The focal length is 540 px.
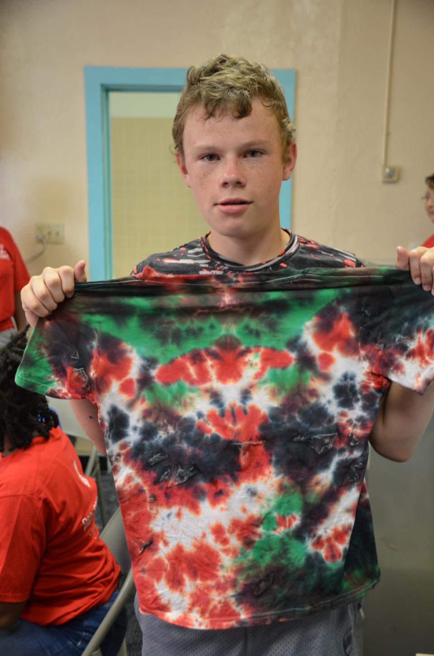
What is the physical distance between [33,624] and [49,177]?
2804 mm

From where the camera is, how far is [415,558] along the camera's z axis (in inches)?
69.5

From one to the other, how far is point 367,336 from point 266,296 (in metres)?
0.18

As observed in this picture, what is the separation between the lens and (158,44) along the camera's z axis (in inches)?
131

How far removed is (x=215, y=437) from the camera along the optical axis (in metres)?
0.90

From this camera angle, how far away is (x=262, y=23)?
3.30 meters

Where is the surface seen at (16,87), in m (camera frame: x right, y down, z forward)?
(-1.25, -1.50, 3.38)

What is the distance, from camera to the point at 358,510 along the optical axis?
944 millimetres

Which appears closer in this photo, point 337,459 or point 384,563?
point 337,459

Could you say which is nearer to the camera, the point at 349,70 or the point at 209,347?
the point at 209,347

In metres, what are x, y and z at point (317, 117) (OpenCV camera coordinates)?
(0.63, -1.32, 3.41)

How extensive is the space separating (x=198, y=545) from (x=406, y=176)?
316cm

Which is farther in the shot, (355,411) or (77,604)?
(77,604)

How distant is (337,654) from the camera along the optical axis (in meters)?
0.90

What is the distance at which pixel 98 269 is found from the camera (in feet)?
11.7

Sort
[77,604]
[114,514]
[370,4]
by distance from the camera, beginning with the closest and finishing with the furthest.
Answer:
[77,604]
[114,514]
[370,4]

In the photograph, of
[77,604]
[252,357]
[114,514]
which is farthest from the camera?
[114,514]

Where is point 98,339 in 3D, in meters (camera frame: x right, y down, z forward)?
(-0.20, 0.02, 0.92)

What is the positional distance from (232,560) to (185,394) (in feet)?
0.92

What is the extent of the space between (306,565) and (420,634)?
111 centimetres

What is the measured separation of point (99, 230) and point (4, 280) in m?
0.74

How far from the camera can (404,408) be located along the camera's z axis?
0.90 meters

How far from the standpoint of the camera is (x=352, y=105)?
3.39 m
